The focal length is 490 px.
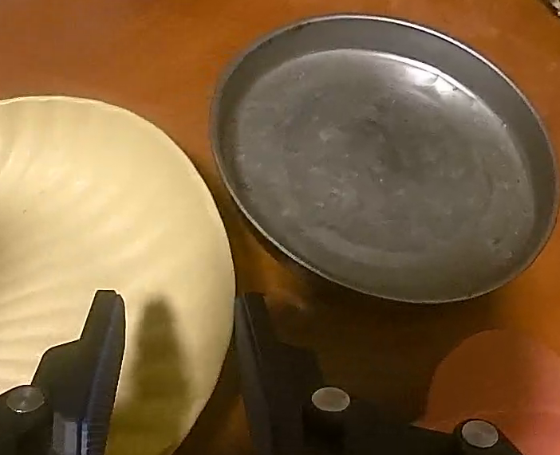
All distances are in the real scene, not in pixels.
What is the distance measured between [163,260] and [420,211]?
0.317 feet

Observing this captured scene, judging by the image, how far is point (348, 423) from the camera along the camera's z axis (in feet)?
0.261

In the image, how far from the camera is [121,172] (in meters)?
0.158

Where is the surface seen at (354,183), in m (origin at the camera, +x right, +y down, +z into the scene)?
(0.028, -0.016, 0.185)

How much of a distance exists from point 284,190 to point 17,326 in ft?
0.344

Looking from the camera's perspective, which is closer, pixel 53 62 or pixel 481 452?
pixel 481 452

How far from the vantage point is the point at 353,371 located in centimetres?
14.9

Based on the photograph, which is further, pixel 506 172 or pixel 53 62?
pixel 53 62

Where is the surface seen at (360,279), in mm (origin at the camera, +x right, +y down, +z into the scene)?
(27, 17, 162)

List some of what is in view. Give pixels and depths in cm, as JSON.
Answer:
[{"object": "round metal plate", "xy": [384, 152], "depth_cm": 19.5}]

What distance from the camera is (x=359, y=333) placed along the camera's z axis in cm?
15.6

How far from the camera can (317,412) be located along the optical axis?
8.3 cm

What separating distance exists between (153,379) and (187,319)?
0.064 ft

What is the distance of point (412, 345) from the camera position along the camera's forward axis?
0.155 meters

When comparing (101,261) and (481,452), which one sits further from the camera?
(101,261)

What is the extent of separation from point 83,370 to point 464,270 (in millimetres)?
132

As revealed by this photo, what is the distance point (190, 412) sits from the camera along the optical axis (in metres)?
0.115

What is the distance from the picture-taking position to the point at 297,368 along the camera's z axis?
0.321 feet
